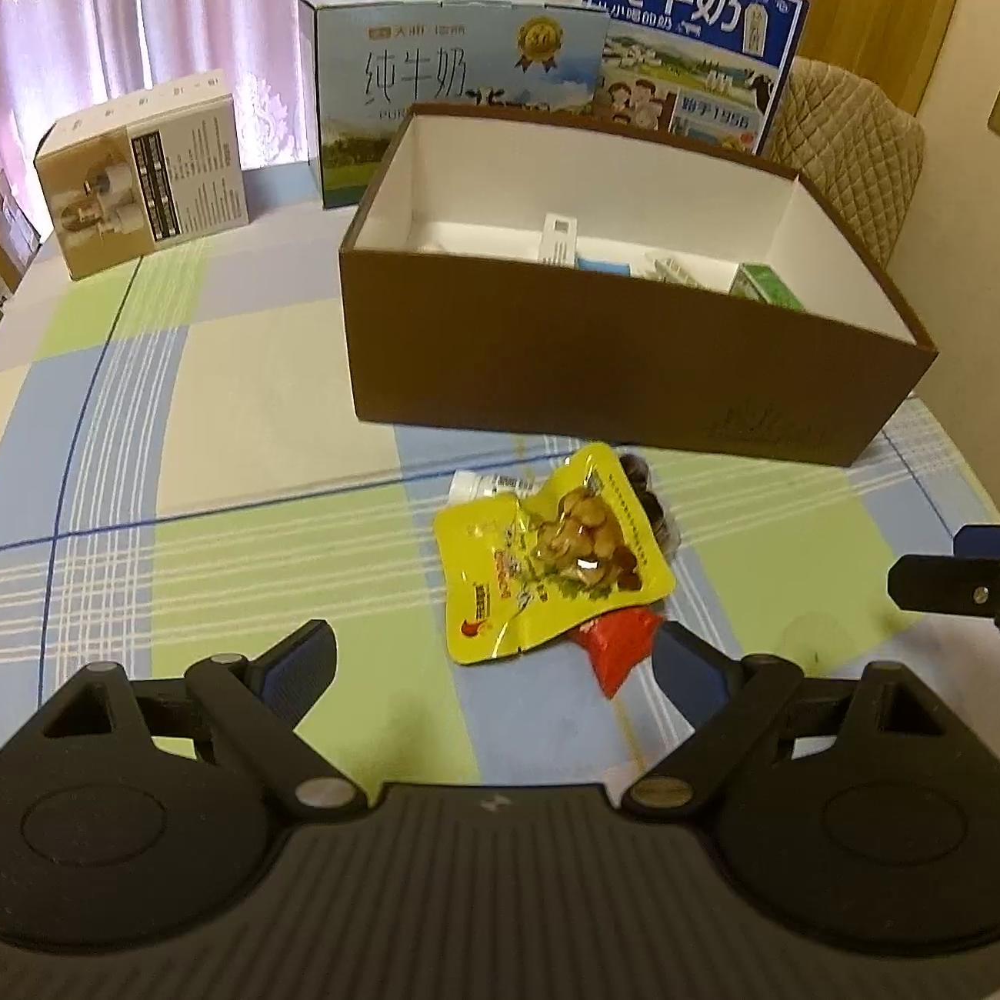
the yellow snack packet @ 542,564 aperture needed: 69 millimetres
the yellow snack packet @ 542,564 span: 103 millimetres
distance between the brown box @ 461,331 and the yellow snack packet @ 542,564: 119 millimetres
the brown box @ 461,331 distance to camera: 275 millimetres
